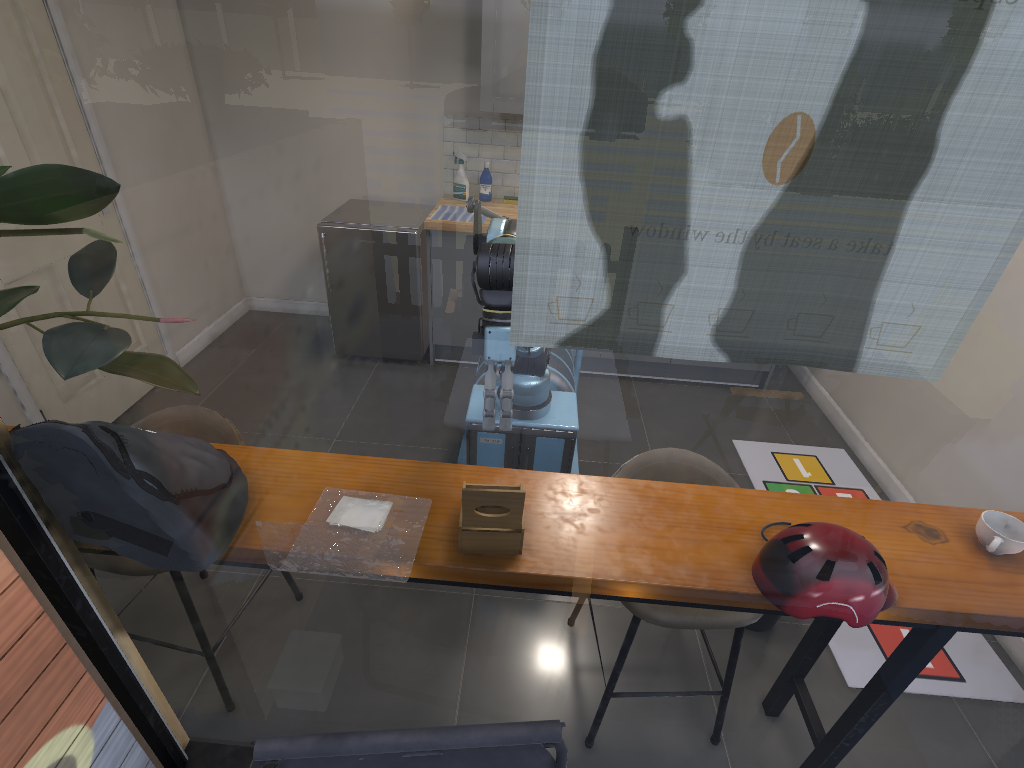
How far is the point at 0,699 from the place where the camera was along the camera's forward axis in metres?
0.700

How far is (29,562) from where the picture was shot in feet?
2.965

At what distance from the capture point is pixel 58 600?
3.154 ft

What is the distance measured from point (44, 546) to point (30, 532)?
1.70 inches

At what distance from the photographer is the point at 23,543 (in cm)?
87.6

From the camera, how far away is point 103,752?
0.894 m

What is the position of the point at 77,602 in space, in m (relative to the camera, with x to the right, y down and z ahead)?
(-0.820, 0.412, 0.978)

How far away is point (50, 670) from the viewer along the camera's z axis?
77.5 centimetres

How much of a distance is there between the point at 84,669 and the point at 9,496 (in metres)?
0.303

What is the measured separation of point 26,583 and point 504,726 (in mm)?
756

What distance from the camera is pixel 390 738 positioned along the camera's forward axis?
2.856 ft

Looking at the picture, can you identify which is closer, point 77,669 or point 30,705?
point 30,705

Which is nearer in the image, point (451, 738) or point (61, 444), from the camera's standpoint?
point (61, 444)

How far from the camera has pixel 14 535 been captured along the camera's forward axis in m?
0.866

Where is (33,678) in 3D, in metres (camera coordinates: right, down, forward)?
(-0.690, 0.424, 0.747)

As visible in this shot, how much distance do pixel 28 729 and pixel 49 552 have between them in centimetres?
28.4

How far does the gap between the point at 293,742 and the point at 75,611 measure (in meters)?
0.504

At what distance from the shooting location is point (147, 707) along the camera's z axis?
3.934 ft

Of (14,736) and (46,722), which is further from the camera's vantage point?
(46,722)

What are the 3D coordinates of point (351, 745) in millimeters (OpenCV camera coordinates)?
(-267, 600, 861)

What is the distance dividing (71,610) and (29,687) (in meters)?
0.269
